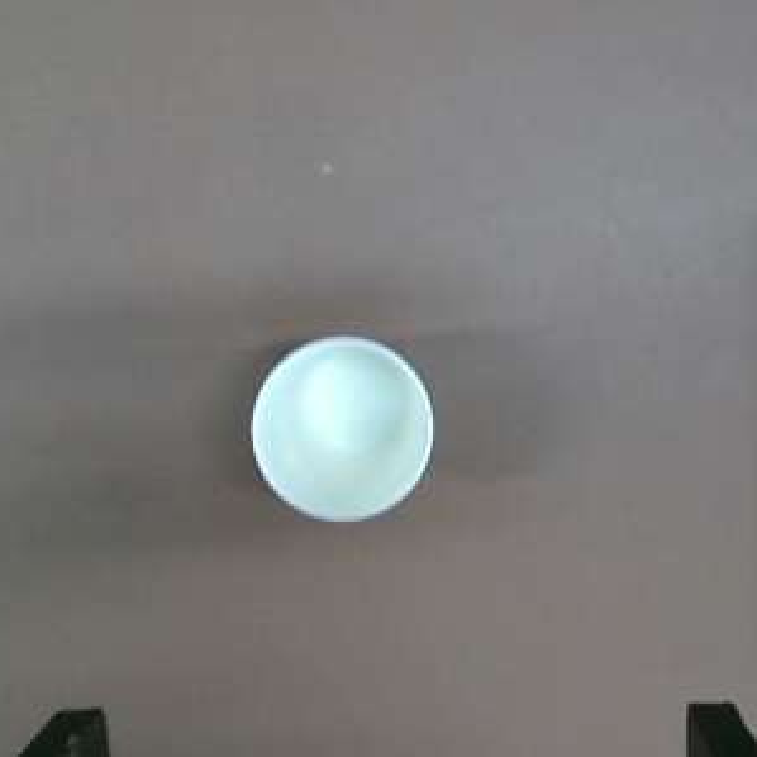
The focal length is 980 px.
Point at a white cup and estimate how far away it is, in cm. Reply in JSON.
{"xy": [340, 411], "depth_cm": 48.9}
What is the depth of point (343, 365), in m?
0.479
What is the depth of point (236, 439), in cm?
49.3
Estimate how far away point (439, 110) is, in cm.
47.8
